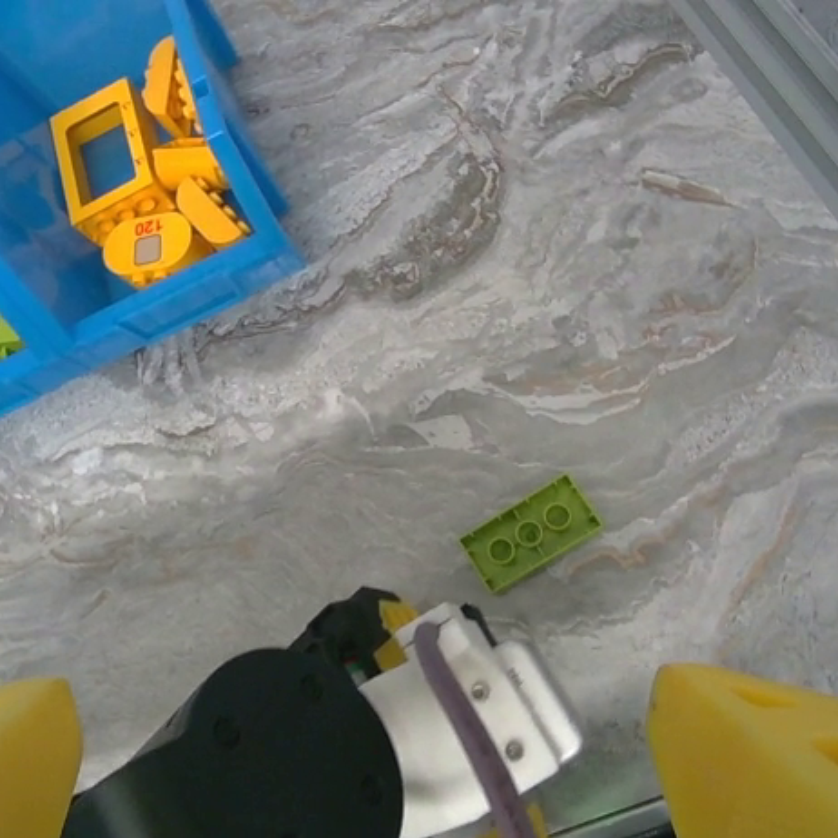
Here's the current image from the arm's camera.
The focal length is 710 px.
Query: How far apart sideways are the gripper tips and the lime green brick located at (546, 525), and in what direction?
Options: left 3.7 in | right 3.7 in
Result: right 3.7 in
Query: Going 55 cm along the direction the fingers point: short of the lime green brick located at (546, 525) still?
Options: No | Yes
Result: No
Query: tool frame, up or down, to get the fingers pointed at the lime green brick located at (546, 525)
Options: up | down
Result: down
